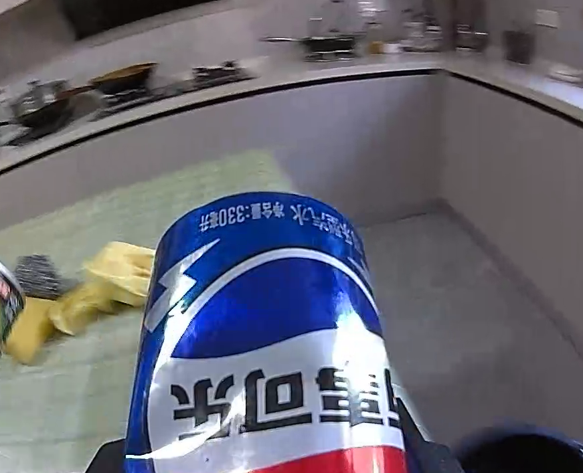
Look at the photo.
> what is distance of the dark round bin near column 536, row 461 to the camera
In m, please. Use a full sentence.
From where the picture was taken, the dark round bin near column 536, row 461 is about 0.374 metres away.
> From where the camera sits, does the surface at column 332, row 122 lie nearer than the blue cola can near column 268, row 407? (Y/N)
N
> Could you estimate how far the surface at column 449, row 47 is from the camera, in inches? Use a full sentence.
Seen from the camera, the surface at column 449, row 47 lies at a depth of 81.5 inches.
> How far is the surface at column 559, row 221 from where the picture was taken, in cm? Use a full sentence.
The distance between the lens and the surface at column 559, row 221 is 120.1 centimetres.
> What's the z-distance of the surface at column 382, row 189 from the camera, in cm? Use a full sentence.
The depth of the surface at column 382, row 189 is 195.4 centimetres.
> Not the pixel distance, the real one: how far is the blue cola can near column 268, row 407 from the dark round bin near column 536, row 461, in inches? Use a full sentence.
The segment joining the blue cola can near column 268, row 407 and the dark round bin near column 536, row 461 has a length of 19.2 inches.
